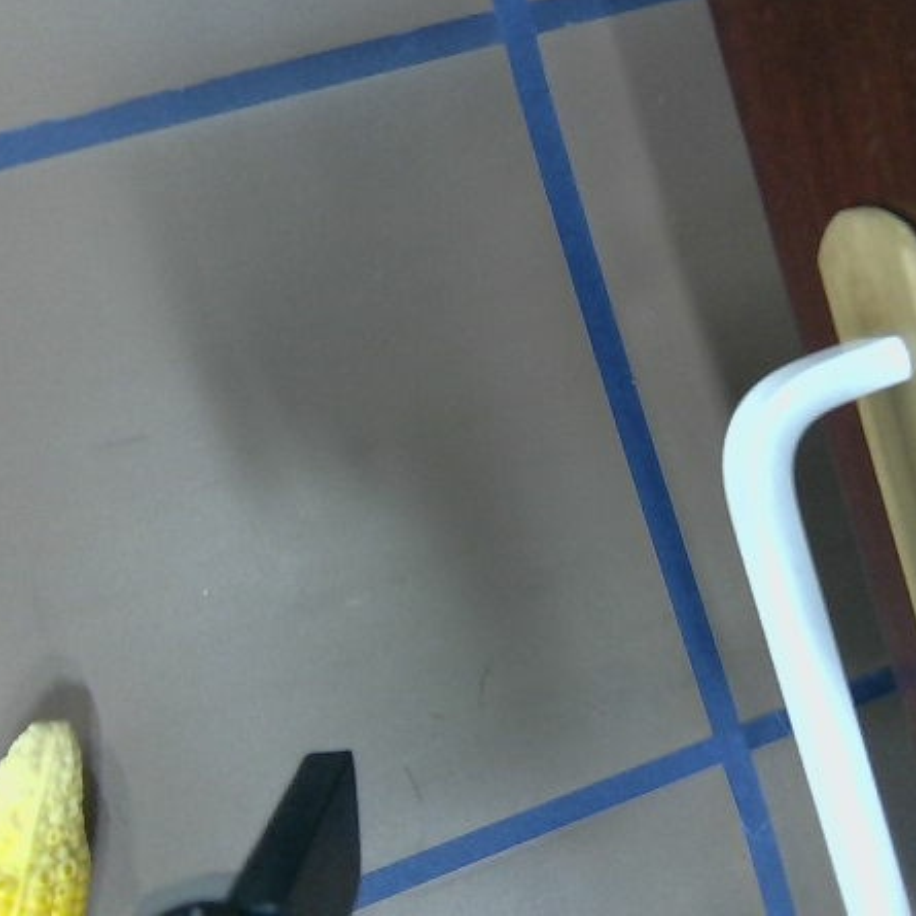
The left-right offset of the handle at 768,427 with respect to the end effector is 0.019 meters right.
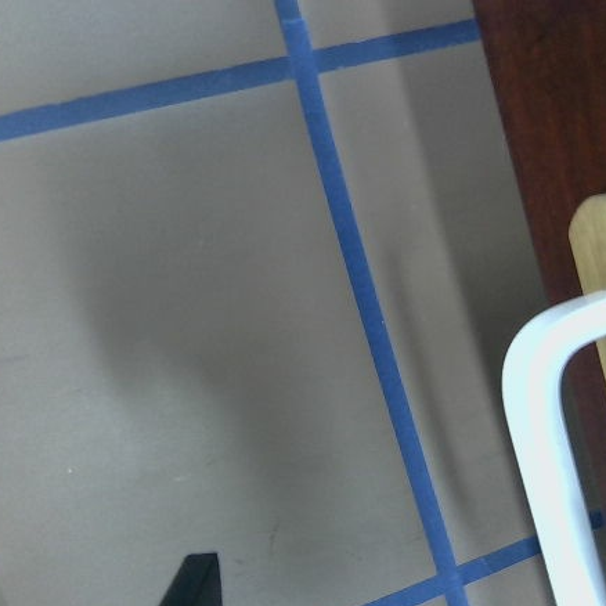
The left-right offset of the handle at 548,339 with respect to the end effector is 0.028 meters right.
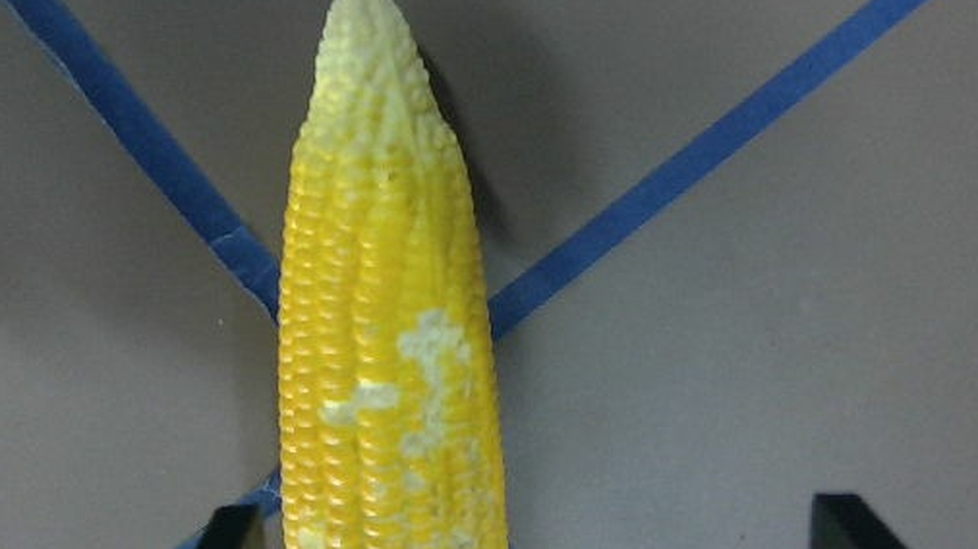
The left-right offset of the corn at 389,408 with respect to the end effector is 0.027 meters left.
